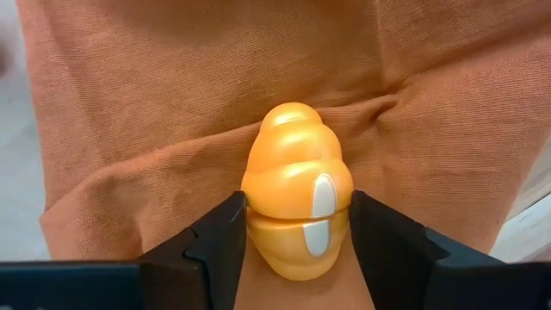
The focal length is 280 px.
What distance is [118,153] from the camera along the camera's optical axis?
112 mm

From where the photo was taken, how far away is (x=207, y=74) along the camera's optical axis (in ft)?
0.359

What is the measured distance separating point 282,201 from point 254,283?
49mm

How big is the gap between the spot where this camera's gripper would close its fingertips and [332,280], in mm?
45

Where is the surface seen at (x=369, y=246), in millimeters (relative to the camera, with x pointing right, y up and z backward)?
(28, -27, -85)

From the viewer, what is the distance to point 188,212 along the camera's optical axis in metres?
0.111

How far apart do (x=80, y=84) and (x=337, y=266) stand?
0.433 feet

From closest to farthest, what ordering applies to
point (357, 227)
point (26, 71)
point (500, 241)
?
point (357, 227)
point (26, 71)
point (500, 241)

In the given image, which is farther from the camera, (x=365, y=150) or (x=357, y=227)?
(x=365, y=150)

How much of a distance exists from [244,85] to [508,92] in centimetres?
9.2

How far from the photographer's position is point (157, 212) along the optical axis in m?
0.110

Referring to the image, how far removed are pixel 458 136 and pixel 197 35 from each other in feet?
0.341

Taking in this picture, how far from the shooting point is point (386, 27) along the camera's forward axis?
9.6cm

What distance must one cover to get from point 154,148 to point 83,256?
0.048m

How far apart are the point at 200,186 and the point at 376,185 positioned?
76mm

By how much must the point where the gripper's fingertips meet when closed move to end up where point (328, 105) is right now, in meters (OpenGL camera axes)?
(0.011, 0.041, -0.007)

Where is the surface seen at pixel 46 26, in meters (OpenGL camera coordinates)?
(-0.087, 0.049, -0.103)

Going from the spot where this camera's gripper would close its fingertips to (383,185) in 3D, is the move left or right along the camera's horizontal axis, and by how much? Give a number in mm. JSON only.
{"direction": "right", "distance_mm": 37}

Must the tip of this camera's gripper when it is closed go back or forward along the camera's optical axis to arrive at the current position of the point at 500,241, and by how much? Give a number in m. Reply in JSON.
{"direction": "forward", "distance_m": 0.041}

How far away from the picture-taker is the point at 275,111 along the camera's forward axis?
106mm

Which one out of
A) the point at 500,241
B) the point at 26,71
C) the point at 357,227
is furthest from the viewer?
the point at 500,241

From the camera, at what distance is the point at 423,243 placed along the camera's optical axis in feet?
0.215

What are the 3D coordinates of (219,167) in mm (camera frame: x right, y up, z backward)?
(-24, -4, -114)

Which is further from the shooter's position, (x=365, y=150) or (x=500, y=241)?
(x=500, y=241)

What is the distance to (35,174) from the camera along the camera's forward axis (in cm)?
12.9

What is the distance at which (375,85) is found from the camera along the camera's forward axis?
0.368 feet
